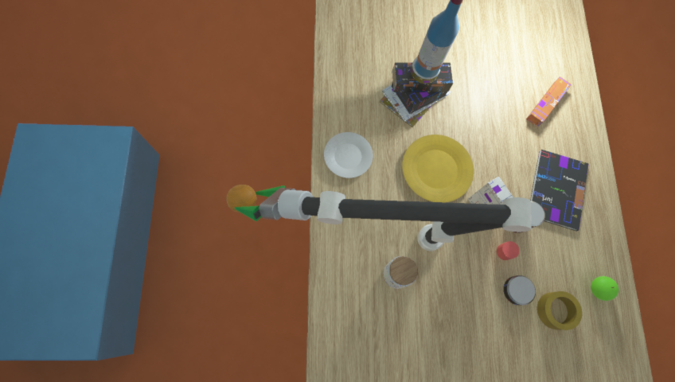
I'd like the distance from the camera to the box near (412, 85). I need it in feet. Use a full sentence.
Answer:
The box near (412, 85) lies at roughly 4.4 feet from the camera.
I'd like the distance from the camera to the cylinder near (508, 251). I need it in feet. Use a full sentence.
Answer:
The cylinder near (508, 251) lies at roughly 4.2 feet from the camera.
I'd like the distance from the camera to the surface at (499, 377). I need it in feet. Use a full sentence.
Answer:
The surface at (499, 377) lies at roughly 4.0 feet from the camera.
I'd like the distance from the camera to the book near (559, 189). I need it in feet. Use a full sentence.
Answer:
The book near (559, 189) lies at roughly 4.5 feet from the camera.
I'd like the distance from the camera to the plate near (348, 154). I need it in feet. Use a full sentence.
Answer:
The plate near (348, 154) lies at roughly 4.5 feet from the camera.
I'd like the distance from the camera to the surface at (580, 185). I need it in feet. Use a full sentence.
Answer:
The surface at (580, 185) lies at roughly 4.5 feet from the camera.
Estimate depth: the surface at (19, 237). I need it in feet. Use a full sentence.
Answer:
Seen from the camera, the surface at (19, 237) lies at a depth of 5.2 feet.
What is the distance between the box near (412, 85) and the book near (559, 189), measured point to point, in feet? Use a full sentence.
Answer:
The Euclidean distance from the box near (412, 85) to the book near (559, 189) measures 1.9 feet.
